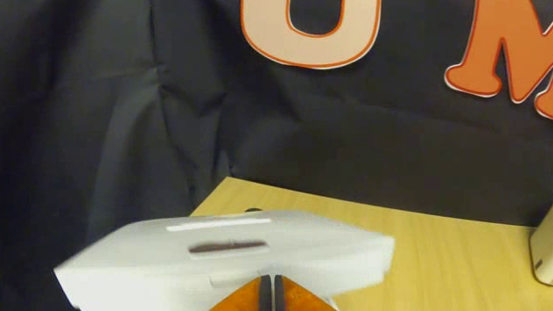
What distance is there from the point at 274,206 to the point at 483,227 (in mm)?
574

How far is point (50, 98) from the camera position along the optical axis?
471mm

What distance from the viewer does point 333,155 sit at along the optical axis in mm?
642

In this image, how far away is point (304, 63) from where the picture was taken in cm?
54.0

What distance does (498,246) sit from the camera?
0.507m

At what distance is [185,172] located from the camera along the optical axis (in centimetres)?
82.3

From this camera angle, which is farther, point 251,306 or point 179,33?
point 179,33

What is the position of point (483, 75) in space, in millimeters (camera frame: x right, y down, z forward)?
(383, -170, 399)

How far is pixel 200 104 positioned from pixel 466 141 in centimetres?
66.3

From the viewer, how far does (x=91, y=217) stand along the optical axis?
62.4 cm

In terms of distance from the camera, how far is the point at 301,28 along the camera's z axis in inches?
19.86

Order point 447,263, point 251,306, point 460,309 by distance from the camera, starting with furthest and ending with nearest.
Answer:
point 447,263 → point 460,309 → point 251,306

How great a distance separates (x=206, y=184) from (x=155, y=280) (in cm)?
66.6

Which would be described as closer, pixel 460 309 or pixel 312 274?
pixel 312 274

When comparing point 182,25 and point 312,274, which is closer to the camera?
point 312,274

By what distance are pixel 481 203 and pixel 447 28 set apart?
46.6 centimetres

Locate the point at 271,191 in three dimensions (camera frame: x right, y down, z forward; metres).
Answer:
(-0.014, 0.112, 0.757)

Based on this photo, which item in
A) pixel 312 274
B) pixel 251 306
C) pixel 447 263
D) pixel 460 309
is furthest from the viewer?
pixel 447 263

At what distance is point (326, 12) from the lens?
1.537 ft

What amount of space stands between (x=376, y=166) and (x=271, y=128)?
0.269 m

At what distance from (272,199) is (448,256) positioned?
466 millimetres

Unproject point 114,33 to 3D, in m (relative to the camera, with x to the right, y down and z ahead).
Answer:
(-0.408, -0.353, 0.567)

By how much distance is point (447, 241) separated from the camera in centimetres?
55.0
